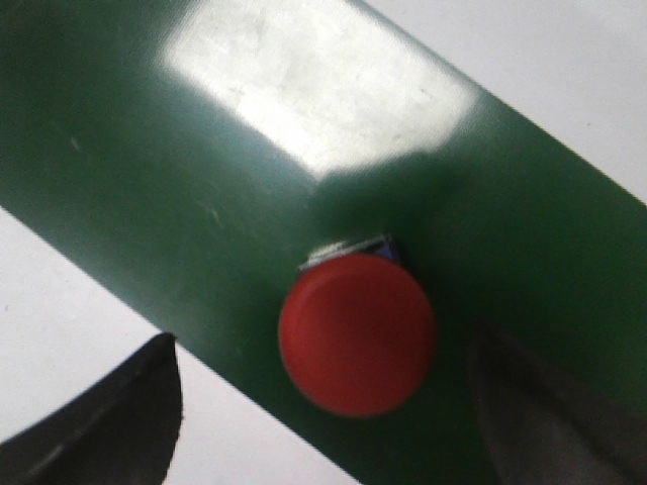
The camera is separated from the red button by 5 inches.
